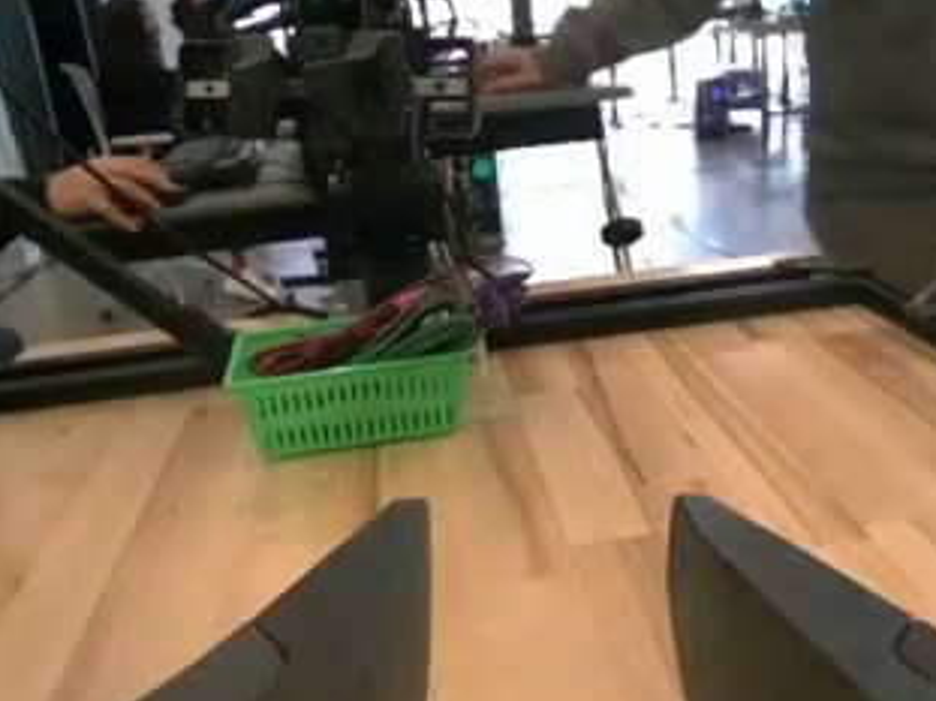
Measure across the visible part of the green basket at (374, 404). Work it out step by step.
Physical size ≈ 13.6 cm
Edge pixels: (235, 399), (467, 365)
Size in pixels = √((467 - 235)² + (399 - 365)²) = 234 px
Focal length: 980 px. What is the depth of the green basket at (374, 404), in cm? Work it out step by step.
Distance from the camera = focal length × physical size / size in pixels = 980 × 13.6 / 234 = 57.0 cm
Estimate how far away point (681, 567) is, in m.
0.10
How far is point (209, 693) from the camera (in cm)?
6.3
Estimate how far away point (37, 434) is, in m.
0.70
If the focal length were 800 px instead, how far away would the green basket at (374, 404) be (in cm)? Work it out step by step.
Distance from the camera = focal length × physical size / size in pixels = 800 × 13.6 / 234 = 46.5 cm
